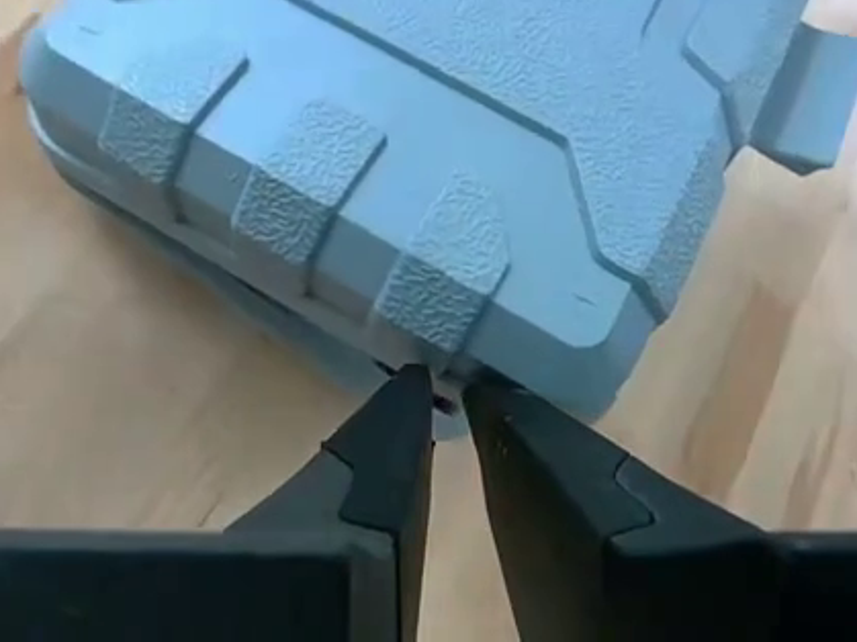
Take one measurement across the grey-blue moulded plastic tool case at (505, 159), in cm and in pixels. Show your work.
True size ≈ 16.9 cm
Edges: (54, 159), (831, 159)
Size in pixels = 831 - 54 = 777 px
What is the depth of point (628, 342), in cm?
10.7
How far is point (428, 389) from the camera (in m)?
0.096
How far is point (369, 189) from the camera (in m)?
0.107
